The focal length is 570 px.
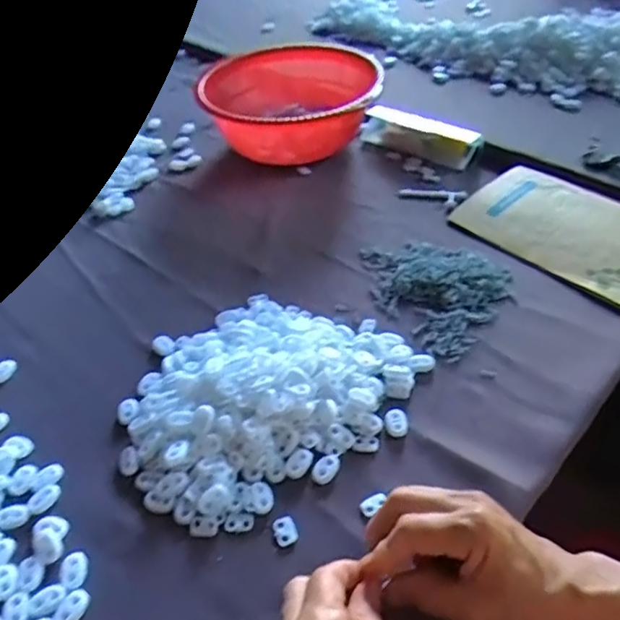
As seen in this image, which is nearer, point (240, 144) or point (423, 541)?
point (423, 541)

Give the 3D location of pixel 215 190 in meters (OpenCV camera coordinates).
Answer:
(-0.118, -0.150, 0.714)

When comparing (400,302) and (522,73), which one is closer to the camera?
(400,302)

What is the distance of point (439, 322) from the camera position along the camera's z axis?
1.689 feet

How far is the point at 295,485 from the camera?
0.408 m

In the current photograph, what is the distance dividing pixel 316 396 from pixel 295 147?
0.405 metres

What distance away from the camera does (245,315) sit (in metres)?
0.529

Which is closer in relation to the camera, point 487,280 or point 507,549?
point 507,549

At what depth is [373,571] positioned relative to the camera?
33.1 cm

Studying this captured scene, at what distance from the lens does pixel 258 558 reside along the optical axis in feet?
1.222

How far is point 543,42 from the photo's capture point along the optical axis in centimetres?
87.1

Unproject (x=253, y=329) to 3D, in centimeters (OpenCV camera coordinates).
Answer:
(-4.9, 1.7, 49.6)

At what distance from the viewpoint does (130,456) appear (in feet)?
1.402

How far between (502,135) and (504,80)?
8.0cm

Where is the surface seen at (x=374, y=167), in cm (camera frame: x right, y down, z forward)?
(8.3, -18.4, 73.4)

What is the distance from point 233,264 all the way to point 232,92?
0.352 meters

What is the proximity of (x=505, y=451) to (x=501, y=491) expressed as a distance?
32 mm

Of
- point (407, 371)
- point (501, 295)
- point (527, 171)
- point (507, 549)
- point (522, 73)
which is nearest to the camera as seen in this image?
point (507, 549)

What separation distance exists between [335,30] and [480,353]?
85.1 centimetres

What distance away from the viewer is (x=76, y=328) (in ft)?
1.771

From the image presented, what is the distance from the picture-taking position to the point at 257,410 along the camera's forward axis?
1.397 feet

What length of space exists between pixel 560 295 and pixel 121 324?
41.9 cm

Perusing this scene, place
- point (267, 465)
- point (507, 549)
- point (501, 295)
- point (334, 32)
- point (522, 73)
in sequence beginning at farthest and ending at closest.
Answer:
1. point (334, 32)
2. point (522, 73)
3. point (501, 295)
4. point (267, 465)
5. point (507, 549)
